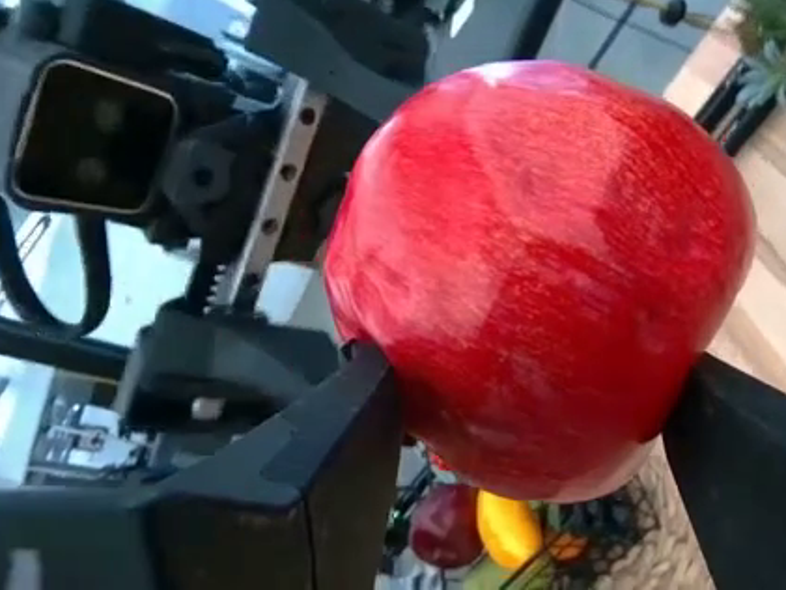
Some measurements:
Swinging the camera right or left would put the dark red apple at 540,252 farther from the centre of view. Which is it? -> Left
Compared with the dark red apple, does the fruit at 506,518 need the focus ring turned more toward minimum focus? -> No
Relative to the dark red apple, is steering to the left a move away from or toward it? -> Away from
